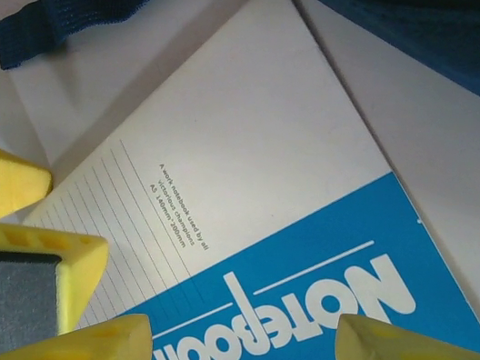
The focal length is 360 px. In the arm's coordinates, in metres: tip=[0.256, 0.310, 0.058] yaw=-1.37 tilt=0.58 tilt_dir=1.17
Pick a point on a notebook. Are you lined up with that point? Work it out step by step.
Notebook: at (257, 219)
Going straight down, the gripper lands at: (300, 280)
Gap right in the image ≈ -0.018 m
Gap up in the image ≈ 0.021 m
Image right, in the arm's axes = (cos(yaw), sin(yaw)) = (cos(-1.37), sin(-1.37)) = (0.199, -0.980)
Image up, in the arm's axes = (-sin(yaw), cos(yaw)) = (0.980, 0.199)
Move = gap right × image right + gap up × image up = -0.018 × (0.199, -0.980) + 0.021 × (0.980, 0.199) = (0.017, 0.022) m
New position = tip + move = (0.256, 0.310) + (0.017, 0.022) = (0.273, 0.332) m
Distance to move = √(0.017² + 0.022²) = 0.028 m
Lined up (within 0.02 m)? 0.028 ≥ 0.02, so no
